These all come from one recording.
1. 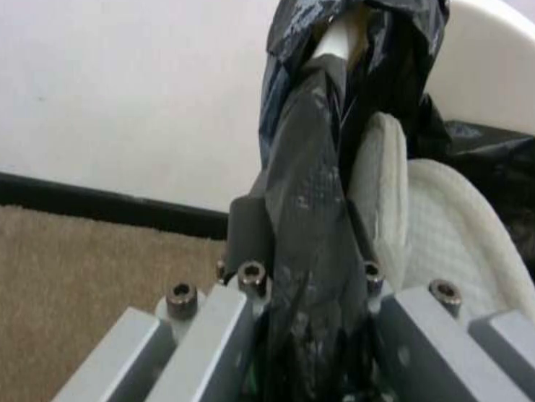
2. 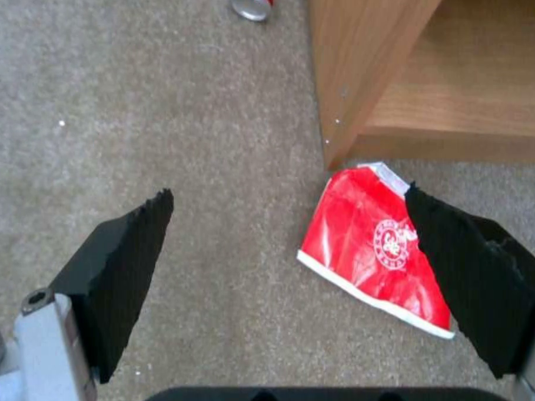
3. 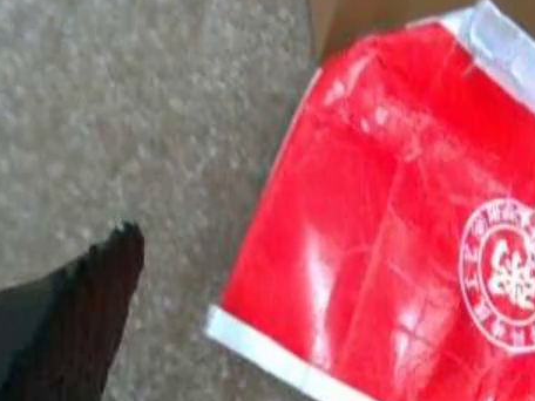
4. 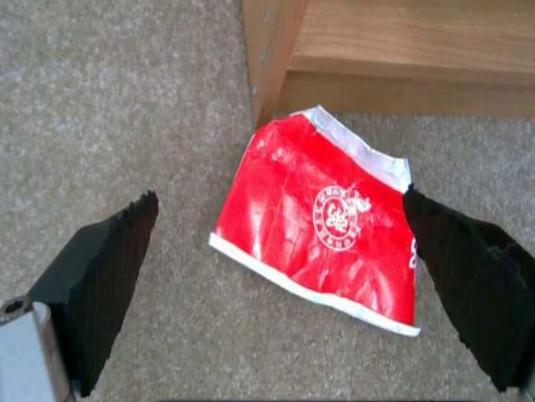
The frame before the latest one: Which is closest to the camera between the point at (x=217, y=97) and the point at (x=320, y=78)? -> point at (x=320, y=78)
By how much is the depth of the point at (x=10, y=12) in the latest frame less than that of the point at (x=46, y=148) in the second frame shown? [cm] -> 4.3
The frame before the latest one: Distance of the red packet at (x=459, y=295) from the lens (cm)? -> 16.9
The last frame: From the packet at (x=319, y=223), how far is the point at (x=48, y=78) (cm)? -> 22.8
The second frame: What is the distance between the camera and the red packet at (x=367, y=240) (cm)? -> 28.2
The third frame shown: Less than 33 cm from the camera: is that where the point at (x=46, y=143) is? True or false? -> True
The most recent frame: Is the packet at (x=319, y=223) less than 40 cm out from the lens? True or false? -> True
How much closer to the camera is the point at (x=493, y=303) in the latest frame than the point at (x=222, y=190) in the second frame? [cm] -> 22.0
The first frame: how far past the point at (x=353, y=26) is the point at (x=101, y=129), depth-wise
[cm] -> 36.6
